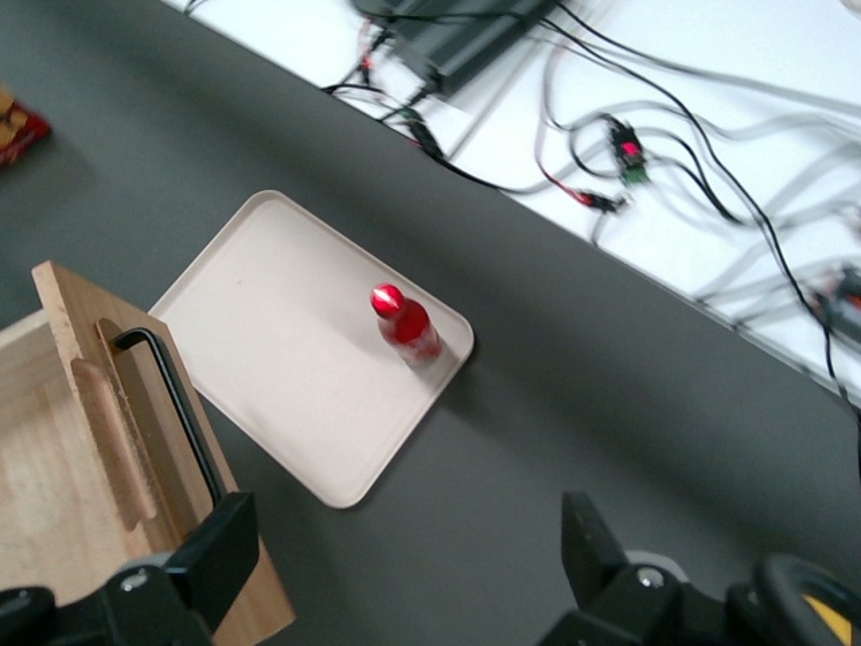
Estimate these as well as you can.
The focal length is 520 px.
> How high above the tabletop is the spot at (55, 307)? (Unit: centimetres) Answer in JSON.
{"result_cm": 33.9}
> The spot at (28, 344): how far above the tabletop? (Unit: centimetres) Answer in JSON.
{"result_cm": 28.6}
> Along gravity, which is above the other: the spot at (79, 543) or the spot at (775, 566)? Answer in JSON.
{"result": "spot at (775, 566)"}
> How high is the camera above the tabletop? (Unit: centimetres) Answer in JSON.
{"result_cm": 61.9}
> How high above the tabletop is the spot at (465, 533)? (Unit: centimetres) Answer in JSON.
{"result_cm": 0.0}
